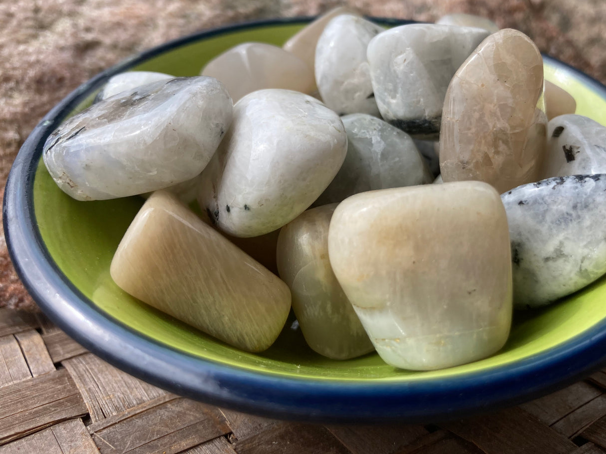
**Question:** Work out how far the green bowl interior located at x=289, y=352 is from the pale yellow tumbled stone located at x=426, y=271. Give it in mm.
**Answer:** The green bowl interior located at x=289, y=352 and the pale yellow tumbled stone located at x=426, y=271 sit about 28 mm from each other.

**Question:** How far from the camera would you say the tumbled stone located at x=139, y=138 is in mm?
**Answer:** The tumbled stone located at x=139, y=138 sits 118 mm from the camera.

**Question:** Checking: how far is the point at x=541, y=251 from the tumbled stone located at x=139, y=138 in mm?
**Answer:** The vector from the point at x=541, y=251 to the tumbled stone located at x=139, y=138 has a length of 58 mm.

**Question:** Let me check the distance from the point at x=29, y=247 to the point at x=38, y=212. Give it in mm.
**Answer:** The point at x=29, y=247 and the point at x=38, y=212 are 9 mm apart.

